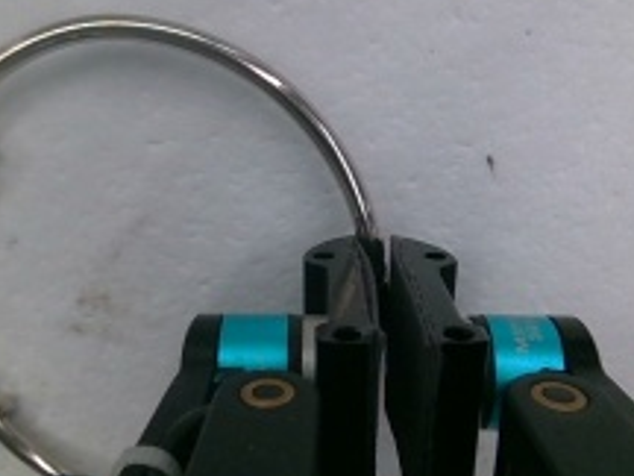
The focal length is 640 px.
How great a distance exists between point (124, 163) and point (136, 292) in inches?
0.92

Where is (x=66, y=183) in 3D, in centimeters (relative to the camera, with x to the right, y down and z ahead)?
(-4.4, -0.9, 11.1)

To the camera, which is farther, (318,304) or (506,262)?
(506,262)

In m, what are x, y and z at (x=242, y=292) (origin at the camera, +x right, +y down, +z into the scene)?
(-0.013, 0.010, 0.114)

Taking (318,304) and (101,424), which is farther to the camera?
(101,424)

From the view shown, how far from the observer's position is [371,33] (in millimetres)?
103

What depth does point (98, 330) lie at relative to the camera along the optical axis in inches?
4.60

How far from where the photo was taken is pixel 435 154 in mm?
107

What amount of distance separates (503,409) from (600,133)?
0.056 meters

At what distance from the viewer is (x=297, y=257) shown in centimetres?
11.2

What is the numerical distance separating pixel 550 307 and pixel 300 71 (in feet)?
0.194

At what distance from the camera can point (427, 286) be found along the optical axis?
8.2 centimetres

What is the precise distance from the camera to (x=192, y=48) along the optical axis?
0.342 ft

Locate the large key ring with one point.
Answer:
[174, 42]

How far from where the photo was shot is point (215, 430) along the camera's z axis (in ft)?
0.203

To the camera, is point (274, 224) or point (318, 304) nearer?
point (318, 304)

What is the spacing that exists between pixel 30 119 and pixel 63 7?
0.063 ft

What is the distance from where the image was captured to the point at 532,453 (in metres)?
0.061
